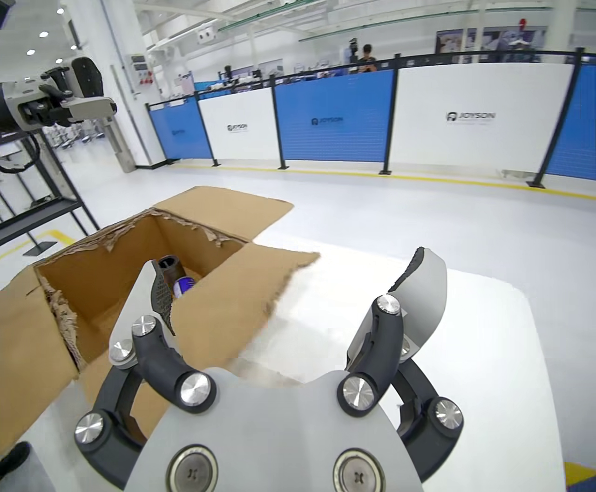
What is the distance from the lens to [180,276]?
478 mm

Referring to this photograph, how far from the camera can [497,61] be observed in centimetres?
175.5

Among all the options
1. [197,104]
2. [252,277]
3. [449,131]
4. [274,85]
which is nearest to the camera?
[252,277]

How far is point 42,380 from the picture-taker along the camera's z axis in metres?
0.210

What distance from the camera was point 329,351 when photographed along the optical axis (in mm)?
346

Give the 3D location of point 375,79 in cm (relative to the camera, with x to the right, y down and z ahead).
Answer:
(95.9, -168.7, 224.8)

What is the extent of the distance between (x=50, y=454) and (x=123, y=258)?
31.8 centimetres

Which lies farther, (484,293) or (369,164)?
(369,164)

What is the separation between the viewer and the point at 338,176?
280.6 cm

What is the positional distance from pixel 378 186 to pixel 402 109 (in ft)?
2.790

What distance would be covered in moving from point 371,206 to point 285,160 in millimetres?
1704

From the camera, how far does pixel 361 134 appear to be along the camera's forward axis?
2614mm

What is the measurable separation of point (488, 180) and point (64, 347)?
3.201 meters

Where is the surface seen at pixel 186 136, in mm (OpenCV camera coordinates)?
(-1733, -1857, 3971)

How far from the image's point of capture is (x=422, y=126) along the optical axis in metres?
2.279

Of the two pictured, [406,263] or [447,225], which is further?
[447,225]

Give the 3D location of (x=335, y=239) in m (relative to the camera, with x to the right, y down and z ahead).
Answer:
(0.387, -0.005, 1.735)

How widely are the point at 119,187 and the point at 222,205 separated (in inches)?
162.94

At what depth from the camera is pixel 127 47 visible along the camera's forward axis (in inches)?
128.67

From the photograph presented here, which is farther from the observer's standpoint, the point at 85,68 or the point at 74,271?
the point at 74,271

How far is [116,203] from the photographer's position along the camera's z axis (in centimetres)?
302.0

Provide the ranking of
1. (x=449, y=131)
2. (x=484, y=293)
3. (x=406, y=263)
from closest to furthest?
(x=484, y=293), (x=406, y=263), (x=449, y=131)

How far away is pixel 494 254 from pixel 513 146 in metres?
1.439
